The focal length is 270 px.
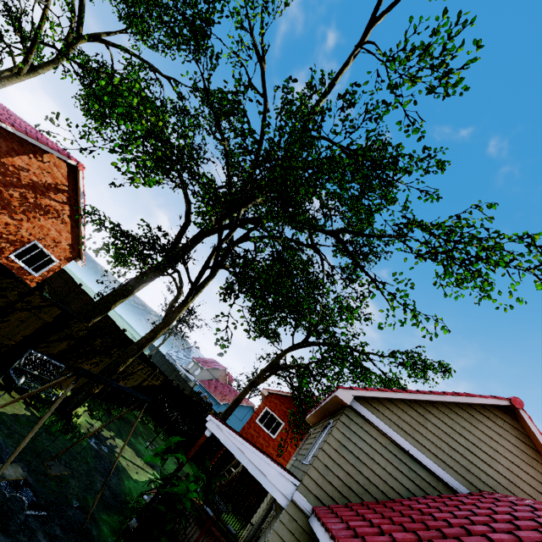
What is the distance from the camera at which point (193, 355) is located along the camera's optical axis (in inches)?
3127

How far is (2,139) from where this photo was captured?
38.0 feet

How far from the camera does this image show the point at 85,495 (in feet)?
22.0

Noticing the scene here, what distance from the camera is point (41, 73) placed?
91.6 ft

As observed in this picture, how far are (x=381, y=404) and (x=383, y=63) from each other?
13031 millimetres

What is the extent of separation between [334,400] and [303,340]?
14.9 meters

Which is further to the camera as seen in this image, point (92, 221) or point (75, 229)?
point (75, 229)

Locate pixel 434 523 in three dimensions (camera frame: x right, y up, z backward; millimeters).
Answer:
(3005, -4635, -4969)

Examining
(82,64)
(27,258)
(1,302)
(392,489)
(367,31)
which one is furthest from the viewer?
(82,64)

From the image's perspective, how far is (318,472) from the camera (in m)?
7.70

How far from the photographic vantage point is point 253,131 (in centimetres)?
548

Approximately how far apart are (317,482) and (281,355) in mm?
14943

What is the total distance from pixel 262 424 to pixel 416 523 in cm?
1950

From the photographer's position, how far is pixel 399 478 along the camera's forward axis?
7.63 m

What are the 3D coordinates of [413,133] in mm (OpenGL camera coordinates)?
(5784, 5578, -10984)

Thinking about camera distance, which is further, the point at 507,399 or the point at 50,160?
the point at 50,160

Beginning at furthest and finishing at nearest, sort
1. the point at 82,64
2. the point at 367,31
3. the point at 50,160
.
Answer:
the point at 82,64, the point at 50,160, the point at 367,31

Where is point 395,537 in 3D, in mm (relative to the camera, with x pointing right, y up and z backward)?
(2030, -4357, -4434)

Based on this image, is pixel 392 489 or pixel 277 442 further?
pixel 277 442

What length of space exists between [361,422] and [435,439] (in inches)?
87.0

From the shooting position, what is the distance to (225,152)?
36.9 feet

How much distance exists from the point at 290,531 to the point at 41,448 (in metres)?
6.69

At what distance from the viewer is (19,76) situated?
88.1 feet
